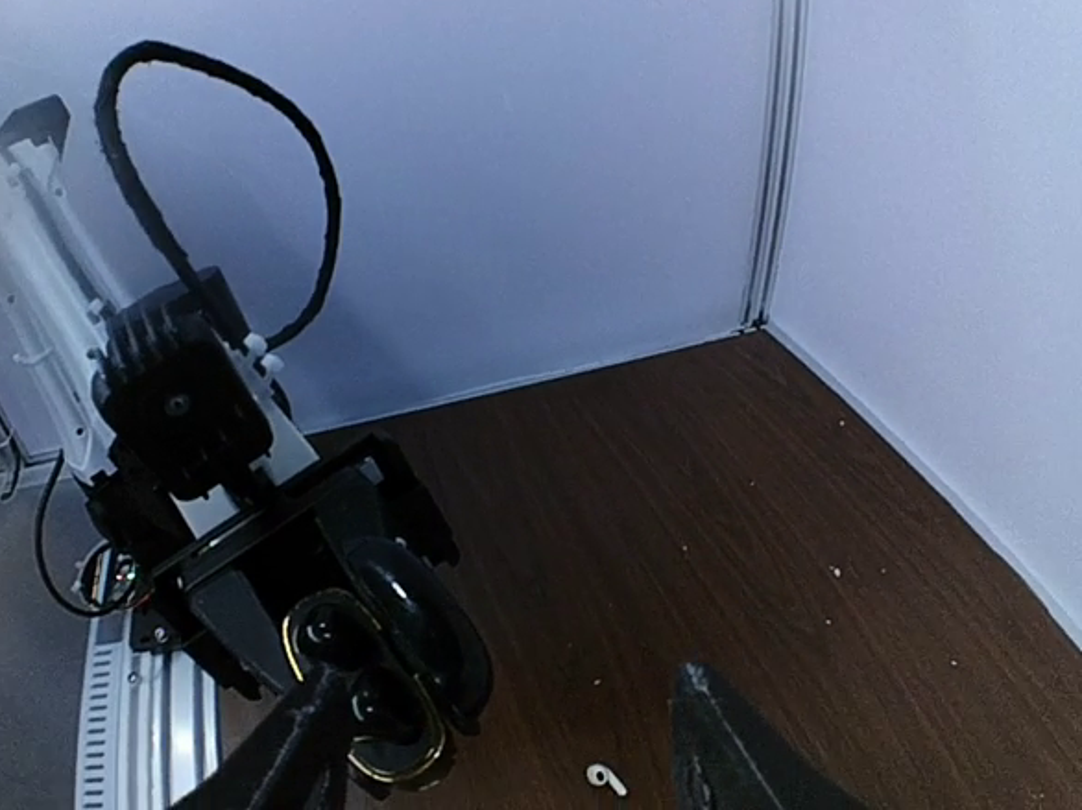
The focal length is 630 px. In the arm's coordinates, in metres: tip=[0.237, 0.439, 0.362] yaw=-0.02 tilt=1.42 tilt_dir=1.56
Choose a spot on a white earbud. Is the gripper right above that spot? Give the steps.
White earbud: pixel (599, 774)
Spot straight below the gripper: below the picture
Offset right in the picture: about 0.050 m
Offset up in the picture: about 0.106 m
Picture right, in the arm's axes = (cos(yaw), sin(yaw)) = (cos(-0.02), sin(-0.02)) = (1.000, -0.020)
Picture up, in the arm's axes = (-sin(yaw), cos(yaw)) = (0.020, 1.000)
Move = offset right * picture right + offset up * picture up = 0.050 * (1.000, -0.020) + 0.106 * (0.020, 1.000) = (0.052, 0.105) m
Goal = tip + move = (0.237, 0.439) + (0.052, 0.105) = (0.289, 0.544) m
Distance to move = sqrt(0.052^2 + 0.105^2) = 0.117 m
Lined up (within 0.02 m)? 0.117 >= 0.02, so no
